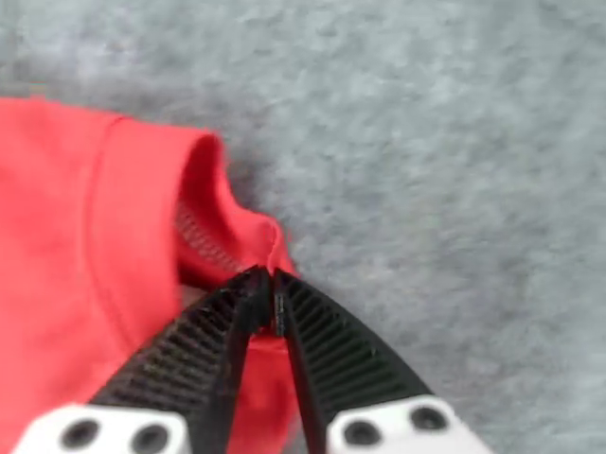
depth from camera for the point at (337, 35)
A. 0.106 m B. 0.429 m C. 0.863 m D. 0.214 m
A.
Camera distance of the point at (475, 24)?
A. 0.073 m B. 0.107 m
B.
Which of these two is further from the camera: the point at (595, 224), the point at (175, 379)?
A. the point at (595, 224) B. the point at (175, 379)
A.
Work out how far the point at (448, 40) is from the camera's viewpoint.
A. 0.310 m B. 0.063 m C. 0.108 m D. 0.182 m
C.
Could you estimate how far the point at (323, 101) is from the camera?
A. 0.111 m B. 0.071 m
A.
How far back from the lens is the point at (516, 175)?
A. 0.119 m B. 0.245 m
A.
